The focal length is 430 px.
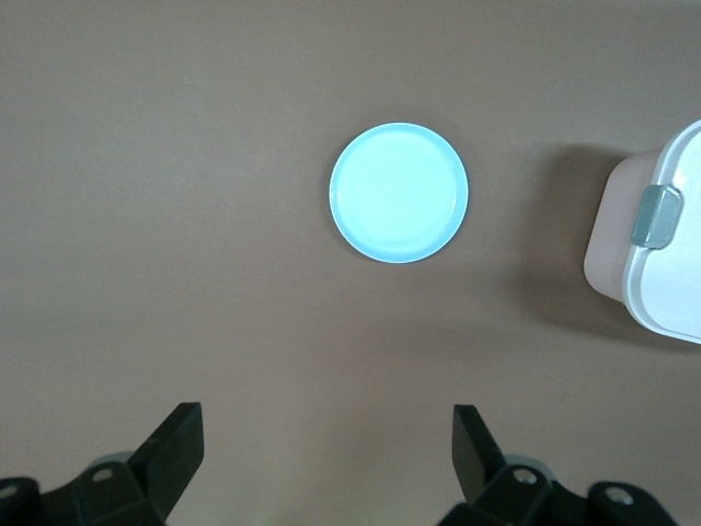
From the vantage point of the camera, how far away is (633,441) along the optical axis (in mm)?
637

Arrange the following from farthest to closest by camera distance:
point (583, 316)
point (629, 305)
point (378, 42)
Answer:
point (583, 316) > point (378, 42) > point (629, 305)

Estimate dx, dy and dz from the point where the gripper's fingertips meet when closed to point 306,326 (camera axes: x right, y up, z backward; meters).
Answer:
(-0.058, -0.021, -0.445)

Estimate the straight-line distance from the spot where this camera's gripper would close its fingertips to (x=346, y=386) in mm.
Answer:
471

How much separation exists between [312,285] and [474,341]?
24.8 cm

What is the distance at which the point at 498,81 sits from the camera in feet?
1.863

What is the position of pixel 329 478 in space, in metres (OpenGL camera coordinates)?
(-0.038, -0.319, -0.641)

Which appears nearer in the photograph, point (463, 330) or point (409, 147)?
point (409, 147)

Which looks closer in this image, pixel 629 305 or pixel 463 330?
pixel 629 305

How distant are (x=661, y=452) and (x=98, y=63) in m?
0.982

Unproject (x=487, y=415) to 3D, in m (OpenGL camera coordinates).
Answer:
(0.199, -0.221, -0.630)

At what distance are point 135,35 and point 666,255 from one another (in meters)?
0.695

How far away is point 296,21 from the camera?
1.823 ft

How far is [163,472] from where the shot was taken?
0.119 metres

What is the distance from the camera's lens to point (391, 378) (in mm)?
621

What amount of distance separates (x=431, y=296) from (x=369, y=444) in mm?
241

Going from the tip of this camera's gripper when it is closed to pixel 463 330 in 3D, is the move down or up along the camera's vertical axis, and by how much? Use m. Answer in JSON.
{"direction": "down", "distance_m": 0.028}

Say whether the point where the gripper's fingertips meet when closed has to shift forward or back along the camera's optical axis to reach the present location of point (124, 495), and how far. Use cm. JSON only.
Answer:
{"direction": "back", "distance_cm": 6.8}

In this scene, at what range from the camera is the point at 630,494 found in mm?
97

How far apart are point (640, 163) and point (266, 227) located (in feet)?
1.566

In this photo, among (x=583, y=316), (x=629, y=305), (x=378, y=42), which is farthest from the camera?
(x=583, y=316)

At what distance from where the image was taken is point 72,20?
0.553m

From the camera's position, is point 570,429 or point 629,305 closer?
point 629,305

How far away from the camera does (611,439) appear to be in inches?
25.06

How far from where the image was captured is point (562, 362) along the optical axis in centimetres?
62.0

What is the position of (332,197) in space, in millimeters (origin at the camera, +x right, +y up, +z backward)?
(-29, 94, -572)

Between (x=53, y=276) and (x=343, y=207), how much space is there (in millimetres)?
423
